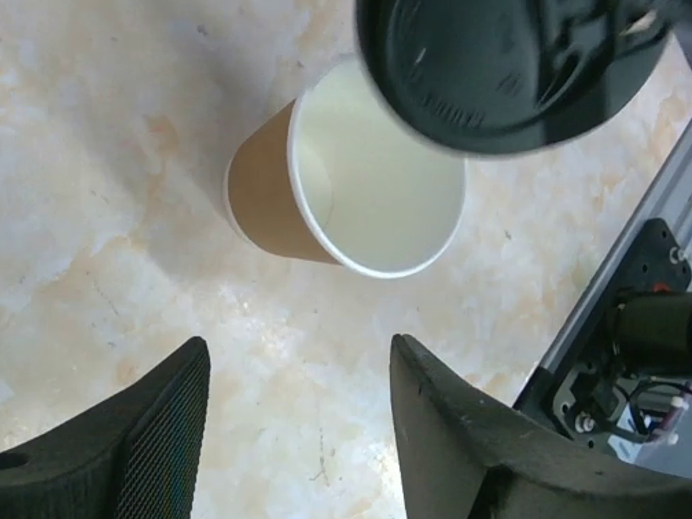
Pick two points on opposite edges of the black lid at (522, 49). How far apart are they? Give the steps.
Actual span ≈ 8.2 cm
Edges: (361, 49), (662, 49)
Span in pixels = 662 − 361 = 301 px
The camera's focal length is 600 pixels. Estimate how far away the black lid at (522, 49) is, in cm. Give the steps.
Distance from the camera = focal length × actual span ÷ span in pixels = 600 × 8.2 ÷ 301 = 16.3 cm
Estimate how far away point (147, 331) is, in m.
0.275
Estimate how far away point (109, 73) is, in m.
0.269
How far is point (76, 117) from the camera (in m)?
0.262
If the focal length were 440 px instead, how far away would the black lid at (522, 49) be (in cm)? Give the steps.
Distance from the camera = focal length × actual span ÷ span in pixels = 440 × 8.2 ÷ 301 = 12.0 cm
